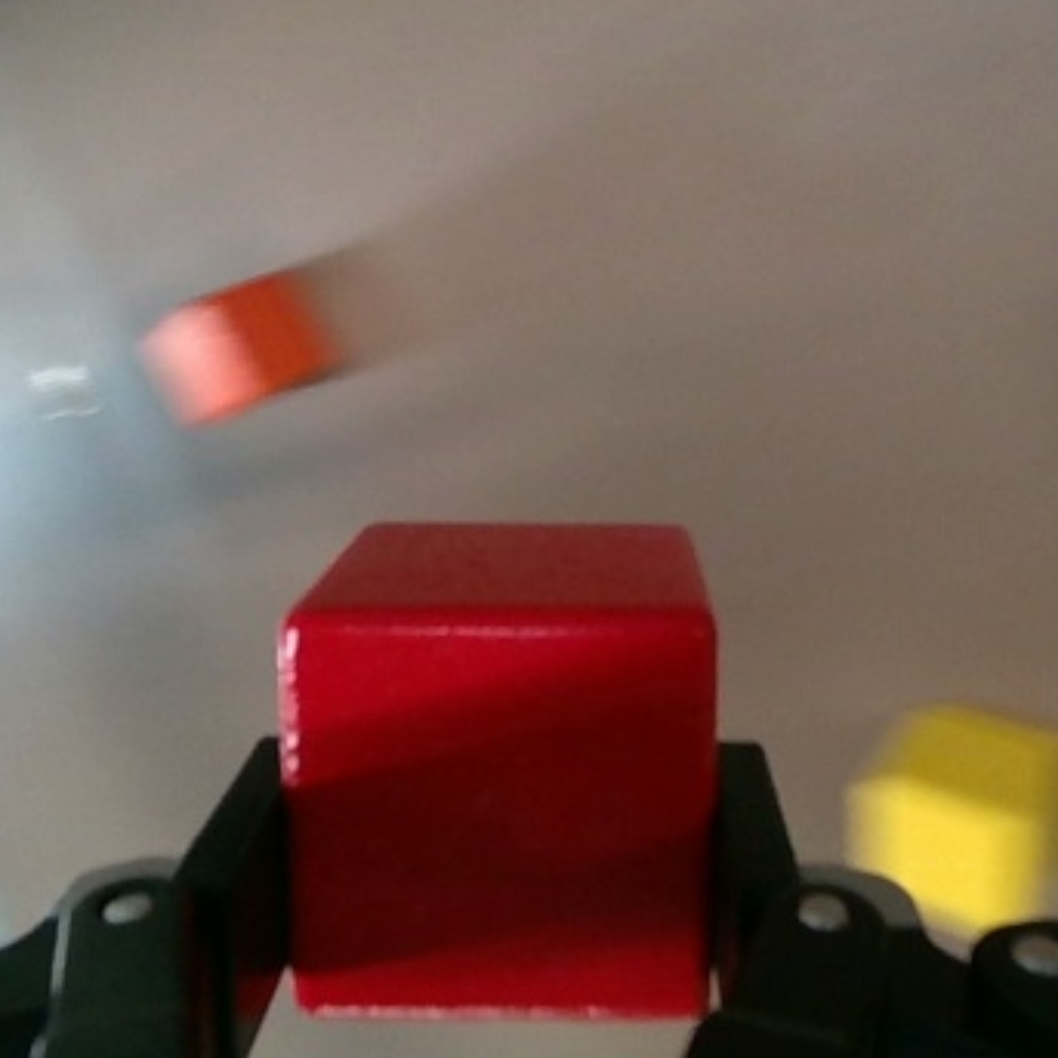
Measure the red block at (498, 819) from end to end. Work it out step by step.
Physical span ≈ 6.3 cm
Endpoints: (498, 525), (498, 1013)
Span in pixels = 1013 - 525 = 488 px
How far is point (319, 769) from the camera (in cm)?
13.7
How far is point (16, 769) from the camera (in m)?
1.005
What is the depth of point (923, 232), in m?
0.368
